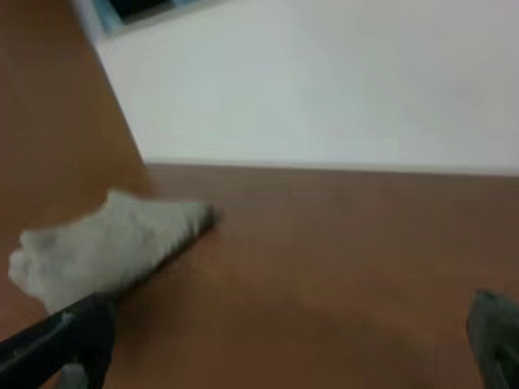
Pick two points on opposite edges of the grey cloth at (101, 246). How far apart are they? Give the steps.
Actual size ≈ 30.4 cm
Endpoints: (17, 286), (196, 203)
Size in the image = √((196 − 17)² + (286 − 203)²) = 197 px
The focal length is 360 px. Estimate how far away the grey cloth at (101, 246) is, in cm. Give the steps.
Depth = focal length × actual size ÷ size in the image = 360 × 30.4 ÷ 197 = 55.6 cm
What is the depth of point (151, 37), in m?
0.84
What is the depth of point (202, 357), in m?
0.37
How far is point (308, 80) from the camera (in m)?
0.67
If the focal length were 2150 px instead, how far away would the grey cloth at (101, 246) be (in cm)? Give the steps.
Depth = focal length × actual size ÷ size in the image = 2150 × 30.4 ÷ 197 = 331.8 cm
